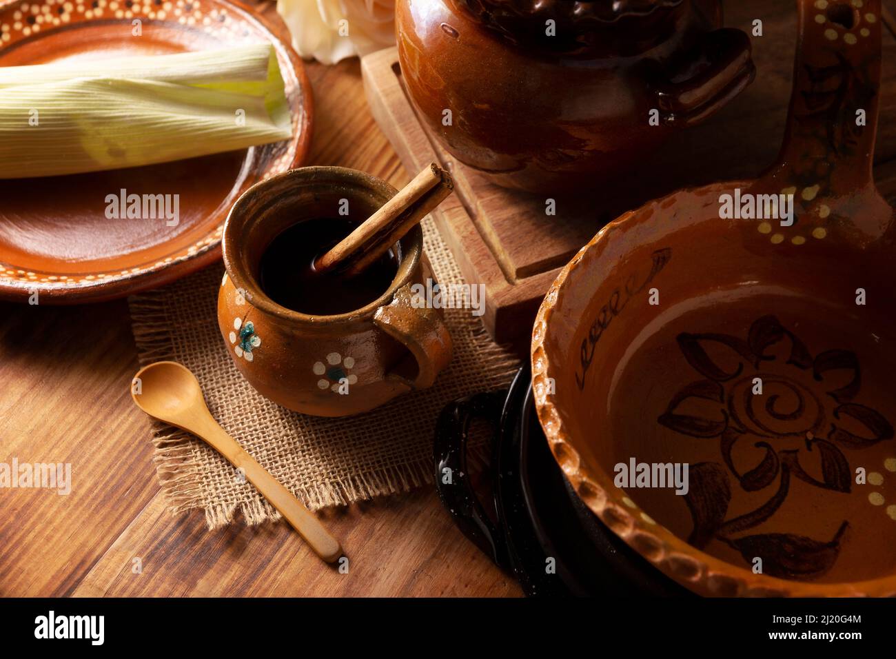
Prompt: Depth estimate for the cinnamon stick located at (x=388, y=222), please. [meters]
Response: Approximately 0.502 meters

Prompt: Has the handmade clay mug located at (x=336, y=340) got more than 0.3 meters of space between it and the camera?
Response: Yep

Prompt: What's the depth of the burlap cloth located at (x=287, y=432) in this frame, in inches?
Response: Approximately 22.0 inches

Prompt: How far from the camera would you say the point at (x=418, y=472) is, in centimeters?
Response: Approximately 55.0 centimeters

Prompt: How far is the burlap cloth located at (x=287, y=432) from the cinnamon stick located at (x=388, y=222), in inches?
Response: Approximately 4.6 inches

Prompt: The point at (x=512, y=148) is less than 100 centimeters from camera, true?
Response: Yep

